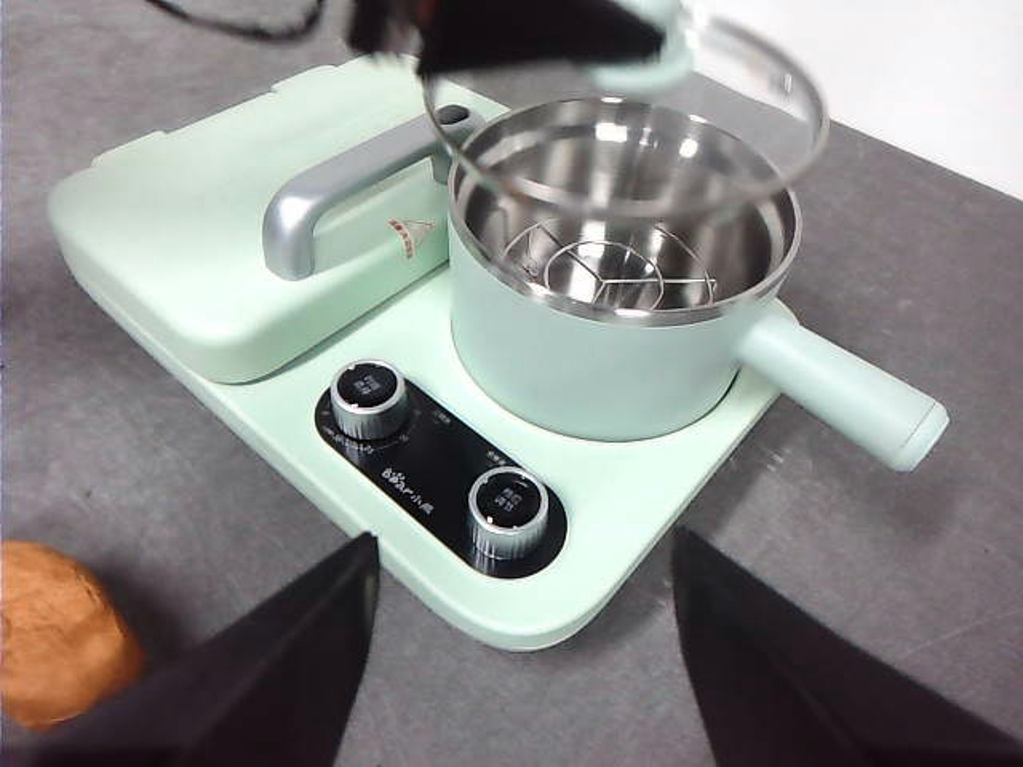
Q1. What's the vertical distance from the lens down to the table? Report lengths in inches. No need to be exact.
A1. 13 inches

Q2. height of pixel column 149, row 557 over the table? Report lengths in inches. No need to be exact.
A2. 0 inches

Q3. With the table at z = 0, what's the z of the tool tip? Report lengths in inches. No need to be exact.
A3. 9 inches

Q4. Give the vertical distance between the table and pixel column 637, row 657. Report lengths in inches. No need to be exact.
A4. 0 inches

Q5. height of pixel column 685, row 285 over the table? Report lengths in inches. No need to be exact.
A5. 3 inches

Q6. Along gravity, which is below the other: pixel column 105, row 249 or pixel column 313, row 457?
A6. Pixel column 313, row 457

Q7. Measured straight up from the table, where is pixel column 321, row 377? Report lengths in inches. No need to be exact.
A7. 2 inches

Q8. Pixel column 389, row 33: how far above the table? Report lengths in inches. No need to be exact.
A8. 8 inches

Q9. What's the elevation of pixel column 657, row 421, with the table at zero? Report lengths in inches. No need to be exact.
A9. 3 inches

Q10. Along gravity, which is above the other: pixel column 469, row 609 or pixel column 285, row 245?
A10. Pixel column 285, row 245

